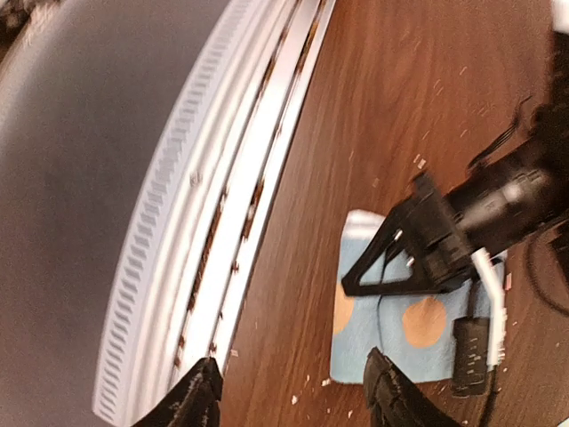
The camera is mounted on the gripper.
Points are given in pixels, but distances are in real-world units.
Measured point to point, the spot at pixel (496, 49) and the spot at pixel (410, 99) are 178 millimeters apart.
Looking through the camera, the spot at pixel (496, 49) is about 292 millimeters away.
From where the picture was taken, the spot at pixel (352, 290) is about 224 millimeters away.
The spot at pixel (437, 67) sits 288 millimeters from the camera.
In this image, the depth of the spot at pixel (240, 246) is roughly 261 millimeters.
